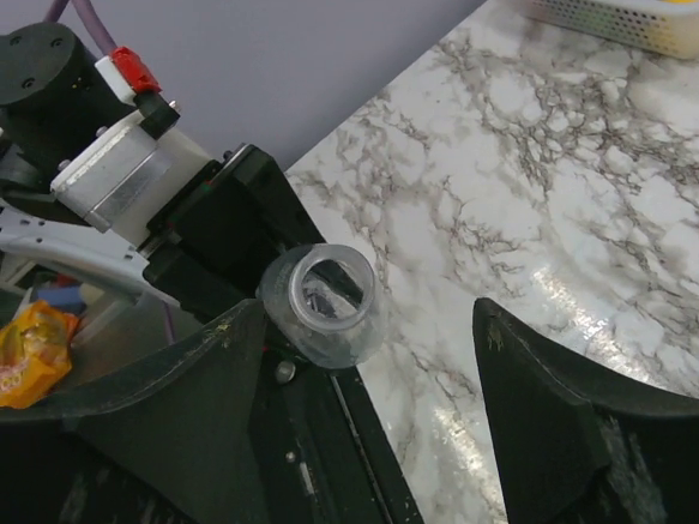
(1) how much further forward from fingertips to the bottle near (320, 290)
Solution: ~17 mm
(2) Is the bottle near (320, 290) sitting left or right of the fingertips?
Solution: left
